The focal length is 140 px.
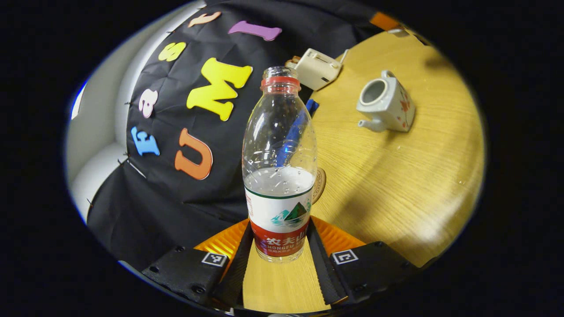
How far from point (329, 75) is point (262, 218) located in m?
0.585

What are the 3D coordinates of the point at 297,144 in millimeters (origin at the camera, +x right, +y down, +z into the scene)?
(11, -13, 93)

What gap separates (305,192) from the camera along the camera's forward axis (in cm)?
10.0

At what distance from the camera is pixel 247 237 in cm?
10.7

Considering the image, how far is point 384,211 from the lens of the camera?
0.438ft

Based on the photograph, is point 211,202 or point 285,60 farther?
point 211,202

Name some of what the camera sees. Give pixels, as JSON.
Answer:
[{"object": "clear water bottle", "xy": [280, 176]}, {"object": "teapot", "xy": [387, 105]}]

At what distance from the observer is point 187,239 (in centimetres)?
59.8

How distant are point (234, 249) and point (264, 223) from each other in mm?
35

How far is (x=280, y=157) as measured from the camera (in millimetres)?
91

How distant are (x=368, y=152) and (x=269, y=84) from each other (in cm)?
19.9

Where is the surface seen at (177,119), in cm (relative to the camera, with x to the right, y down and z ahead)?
(-60.5, -28.3, 63.1)

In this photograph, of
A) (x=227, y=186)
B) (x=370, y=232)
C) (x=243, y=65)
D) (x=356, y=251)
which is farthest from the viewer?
(x=227, y=186)

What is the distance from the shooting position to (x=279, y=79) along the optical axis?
9.1cm

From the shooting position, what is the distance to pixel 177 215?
67.7 centimetres

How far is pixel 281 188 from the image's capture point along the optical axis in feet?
0.304

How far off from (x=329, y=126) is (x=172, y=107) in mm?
854

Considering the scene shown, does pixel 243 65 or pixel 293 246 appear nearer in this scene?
pixel 293 246
